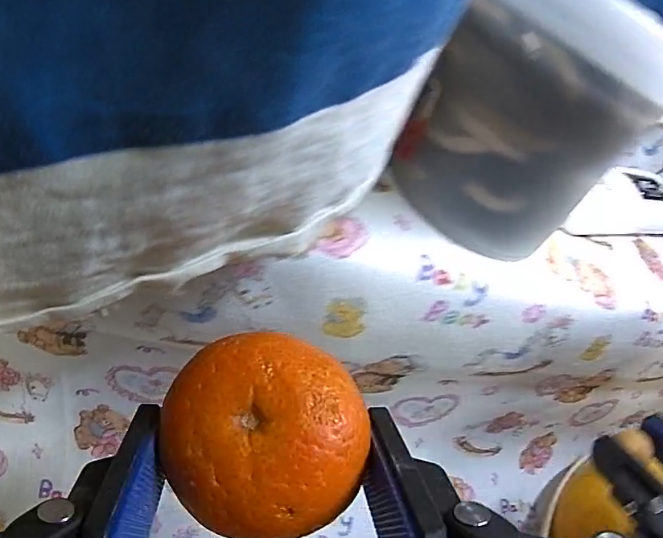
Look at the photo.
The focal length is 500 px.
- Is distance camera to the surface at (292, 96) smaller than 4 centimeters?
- No
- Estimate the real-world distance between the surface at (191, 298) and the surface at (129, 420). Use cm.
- Looks like 9.5 centimeters.
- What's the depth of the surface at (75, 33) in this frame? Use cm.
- Close to 6.4 centimeters.
